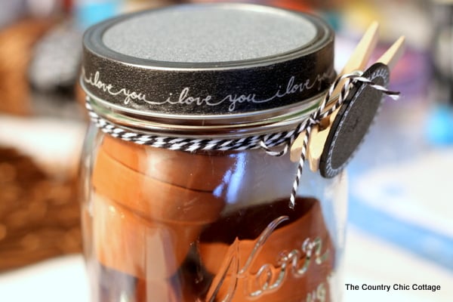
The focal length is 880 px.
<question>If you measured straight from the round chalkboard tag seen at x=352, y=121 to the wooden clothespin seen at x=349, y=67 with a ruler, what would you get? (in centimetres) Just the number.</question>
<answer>2.2</answer>
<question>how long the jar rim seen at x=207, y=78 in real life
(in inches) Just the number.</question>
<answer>3.4</answer>
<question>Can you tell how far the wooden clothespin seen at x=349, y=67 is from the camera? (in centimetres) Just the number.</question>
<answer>32.8</answer>
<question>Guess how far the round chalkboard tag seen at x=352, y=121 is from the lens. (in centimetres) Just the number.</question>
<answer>31.9</answer>
